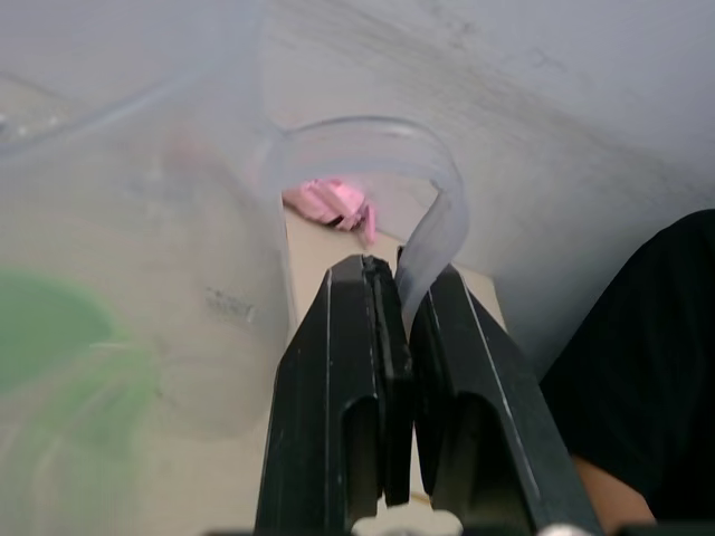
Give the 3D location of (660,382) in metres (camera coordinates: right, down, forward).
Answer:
(0.320, 0.124, 0.457)

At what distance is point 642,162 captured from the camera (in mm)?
576

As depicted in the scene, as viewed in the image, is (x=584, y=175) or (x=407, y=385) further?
(x=584, y=175)

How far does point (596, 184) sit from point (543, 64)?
0.604 ft

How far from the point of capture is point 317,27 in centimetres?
50.0

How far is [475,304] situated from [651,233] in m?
0.678

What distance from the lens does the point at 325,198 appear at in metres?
0.442

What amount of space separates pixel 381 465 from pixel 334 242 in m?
0.389

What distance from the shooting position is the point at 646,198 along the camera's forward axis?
59.5 centimetres

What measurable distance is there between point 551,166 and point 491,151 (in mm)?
86

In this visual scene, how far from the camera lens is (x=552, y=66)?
513 millimetres

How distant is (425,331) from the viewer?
0.210 ft

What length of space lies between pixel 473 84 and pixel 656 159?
0.884 ft

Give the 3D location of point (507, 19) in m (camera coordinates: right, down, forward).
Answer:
(0.165, -0.274, 0.481)

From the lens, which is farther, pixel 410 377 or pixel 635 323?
pixel 635 323

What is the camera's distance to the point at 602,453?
1.469ft

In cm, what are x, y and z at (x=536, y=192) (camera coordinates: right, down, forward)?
(24.4, -10.0, 59.9)

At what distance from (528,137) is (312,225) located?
0.324 meters

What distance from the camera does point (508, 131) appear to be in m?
0.565

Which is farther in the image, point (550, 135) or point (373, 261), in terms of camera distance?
point (550, 135)

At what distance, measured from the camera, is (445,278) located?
0.237ft
